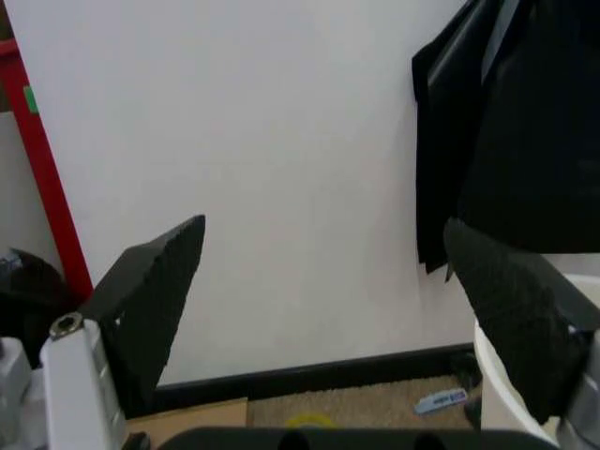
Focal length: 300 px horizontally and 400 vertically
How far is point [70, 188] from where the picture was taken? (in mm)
501 mm.
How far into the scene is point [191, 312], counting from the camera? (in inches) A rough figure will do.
22 in.
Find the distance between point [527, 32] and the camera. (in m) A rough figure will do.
0.42 m.
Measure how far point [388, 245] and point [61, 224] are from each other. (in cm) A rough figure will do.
62 cm.
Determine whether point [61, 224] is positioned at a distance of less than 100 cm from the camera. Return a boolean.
True
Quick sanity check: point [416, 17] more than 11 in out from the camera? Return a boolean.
True
